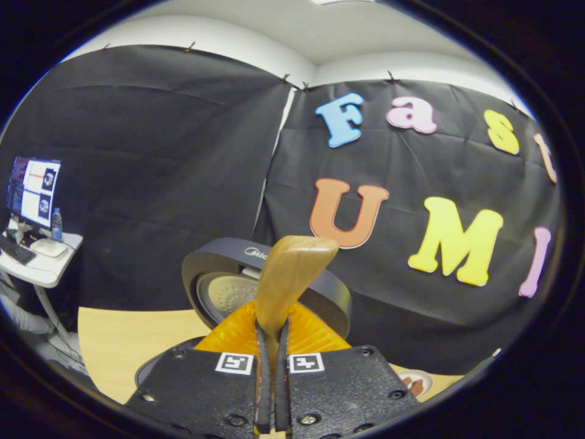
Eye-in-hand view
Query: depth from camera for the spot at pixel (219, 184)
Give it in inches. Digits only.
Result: 36.7
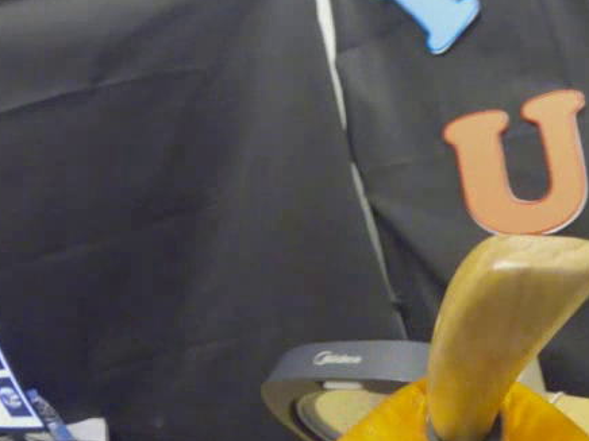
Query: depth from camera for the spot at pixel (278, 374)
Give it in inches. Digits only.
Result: 11.8
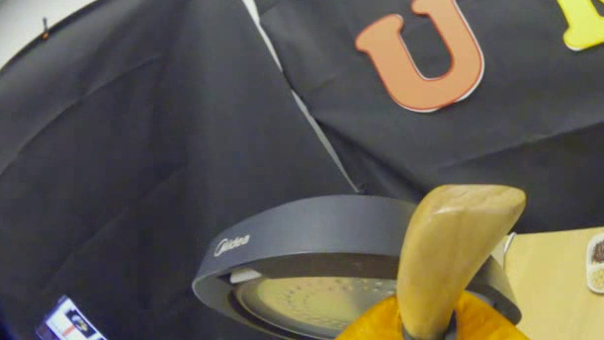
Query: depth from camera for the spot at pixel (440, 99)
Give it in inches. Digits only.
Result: 26.3
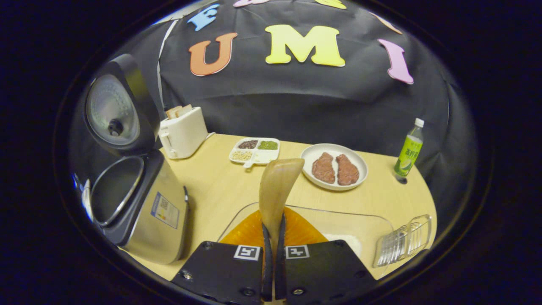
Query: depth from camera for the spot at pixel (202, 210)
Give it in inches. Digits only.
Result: 10.4
